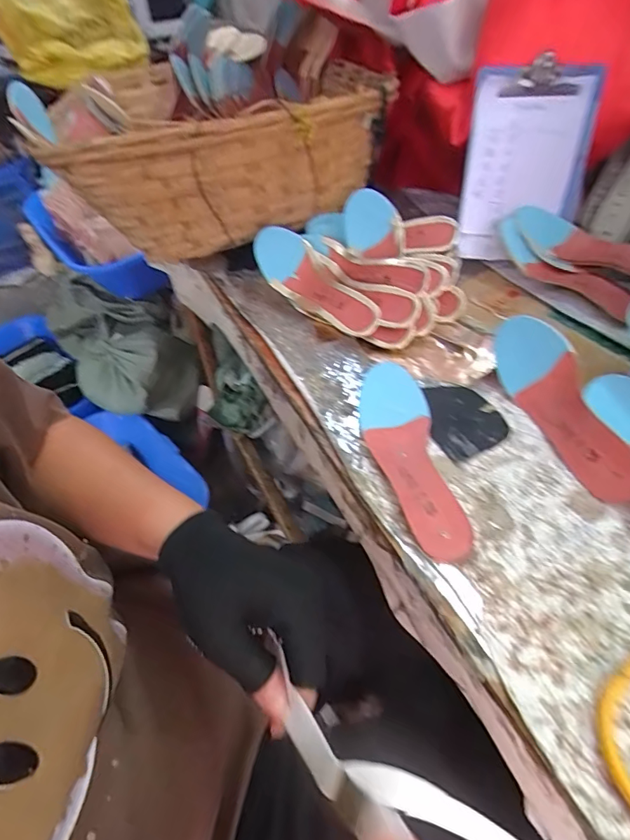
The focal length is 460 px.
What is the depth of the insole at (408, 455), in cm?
44.5
